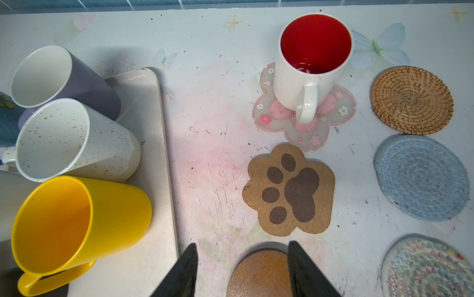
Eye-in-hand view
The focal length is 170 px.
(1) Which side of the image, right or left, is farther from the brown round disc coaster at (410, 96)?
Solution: left
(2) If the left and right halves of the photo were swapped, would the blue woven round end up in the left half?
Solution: yes
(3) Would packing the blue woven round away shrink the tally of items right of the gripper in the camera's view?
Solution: yes
